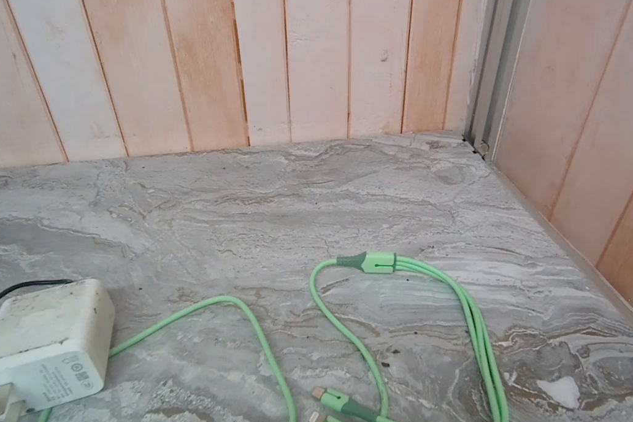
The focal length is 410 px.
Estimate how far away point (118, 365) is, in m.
0.240
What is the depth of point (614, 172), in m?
0.347
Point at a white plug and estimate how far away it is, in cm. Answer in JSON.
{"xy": [39, 367], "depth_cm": 20.2}
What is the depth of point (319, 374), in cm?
23.4
